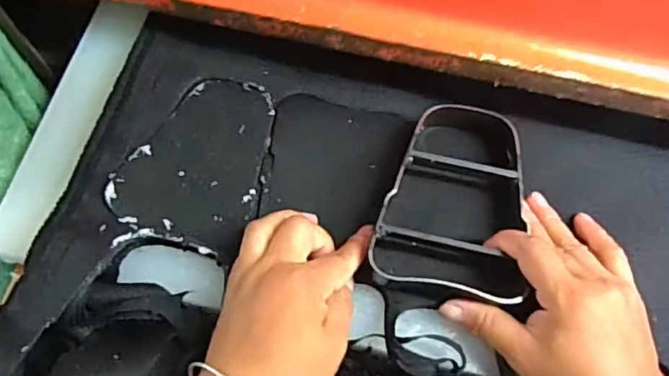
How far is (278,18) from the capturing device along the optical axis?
395 mm

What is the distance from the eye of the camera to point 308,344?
323mm

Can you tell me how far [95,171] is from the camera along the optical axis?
39.8 centimetres

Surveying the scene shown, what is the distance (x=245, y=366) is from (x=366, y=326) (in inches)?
3.96

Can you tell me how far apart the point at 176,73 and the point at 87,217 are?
129mm

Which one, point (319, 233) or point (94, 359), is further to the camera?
point (319, 233)

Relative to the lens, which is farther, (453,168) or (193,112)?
(193,112)

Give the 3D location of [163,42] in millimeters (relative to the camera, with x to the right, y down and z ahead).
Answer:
(-131, -112, 441)

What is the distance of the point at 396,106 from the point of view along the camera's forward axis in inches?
17.18

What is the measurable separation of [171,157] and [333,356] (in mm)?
189

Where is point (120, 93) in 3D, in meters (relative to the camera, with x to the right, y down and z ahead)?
(-0.159, -0.070, 0.425)

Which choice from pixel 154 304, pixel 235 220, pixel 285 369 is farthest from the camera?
pixel 235 220

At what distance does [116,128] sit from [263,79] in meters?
0.114

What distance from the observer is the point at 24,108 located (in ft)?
1.464

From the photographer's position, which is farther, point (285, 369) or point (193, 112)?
point (193, 112)

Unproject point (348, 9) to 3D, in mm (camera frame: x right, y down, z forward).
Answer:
(10, -123, 396)

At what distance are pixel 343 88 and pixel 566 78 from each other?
0.159 meters

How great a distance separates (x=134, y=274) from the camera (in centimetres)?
39.5

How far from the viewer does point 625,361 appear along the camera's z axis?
32.8 centimetres

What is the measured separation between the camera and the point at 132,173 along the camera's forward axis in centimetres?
40.9

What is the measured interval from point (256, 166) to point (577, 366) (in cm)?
24.6

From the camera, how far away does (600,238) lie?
0.387 meters

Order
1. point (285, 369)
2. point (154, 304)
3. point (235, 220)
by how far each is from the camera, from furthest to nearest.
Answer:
point (235, 220), point (154, 304), point (285, 369)
